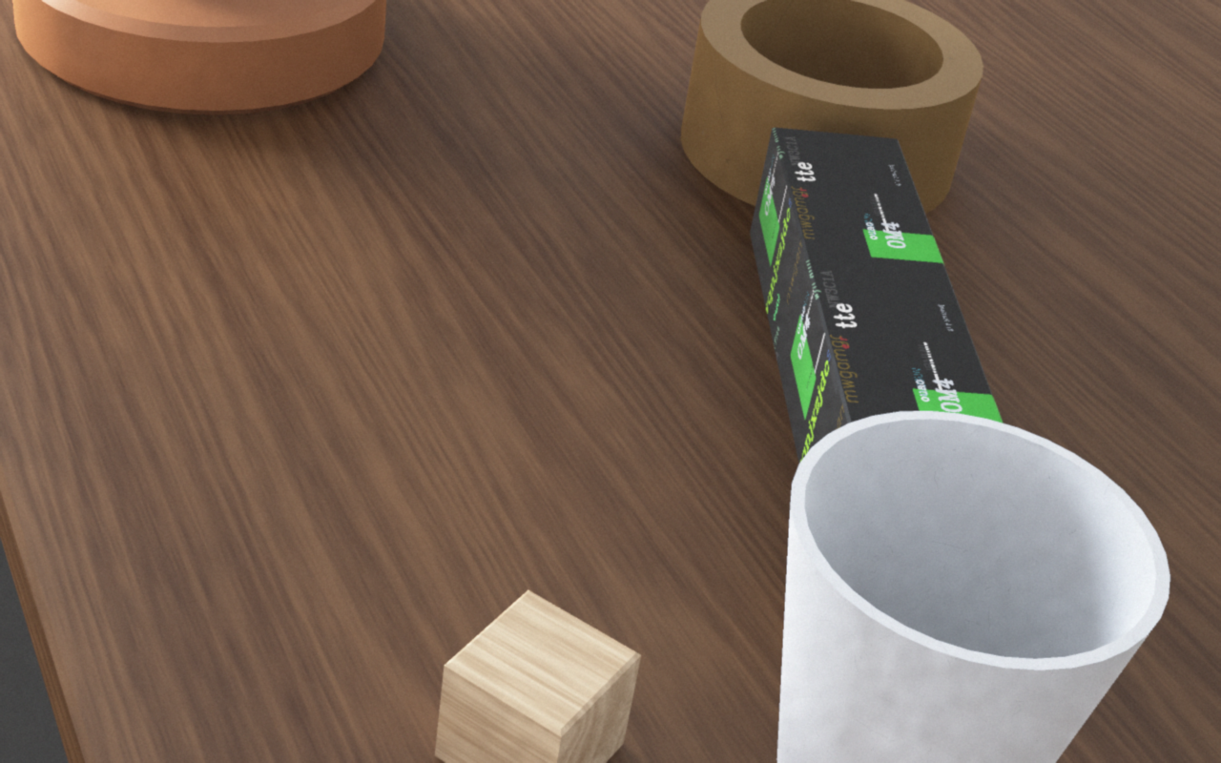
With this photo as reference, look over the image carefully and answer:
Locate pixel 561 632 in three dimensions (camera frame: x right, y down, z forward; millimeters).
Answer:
(-11, 58, 396)

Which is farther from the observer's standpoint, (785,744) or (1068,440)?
(1068,440)

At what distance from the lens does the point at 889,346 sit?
486 millimetres

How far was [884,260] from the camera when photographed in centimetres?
52.4

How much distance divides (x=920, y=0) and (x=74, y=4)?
15.17 inches

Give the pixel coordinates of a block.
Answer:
(536, 690)

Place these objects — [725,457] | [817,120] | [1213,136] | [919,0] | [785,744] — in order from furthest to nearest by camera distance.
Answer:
[919,0] > [1213,136] > [817,120] > [725,457] > [785,744]

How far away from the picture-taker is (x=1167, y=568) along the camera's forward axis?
0.368 m

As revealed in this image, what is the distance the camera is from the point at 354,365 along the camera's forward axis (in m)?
0.519

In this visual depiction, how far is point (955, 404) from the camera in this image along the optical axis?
1.536 feet

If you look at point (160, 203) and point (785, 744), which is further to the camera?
point (160, 203)

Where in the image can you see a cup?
[961, 576]

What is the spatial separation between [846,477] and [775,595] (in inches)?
2.96

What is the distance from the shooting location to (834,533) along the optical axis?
15.86 inches

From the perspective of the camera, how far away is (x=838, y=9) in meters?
0.670

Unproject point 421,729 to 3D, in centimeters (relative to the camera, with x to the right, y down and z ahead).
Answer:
(-4.5, 8.2, 40.9)

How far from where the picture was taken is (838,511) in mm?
401

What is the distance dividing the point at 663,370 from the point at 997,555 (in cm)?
15.4

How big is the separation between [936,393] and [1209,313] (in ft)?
0.611
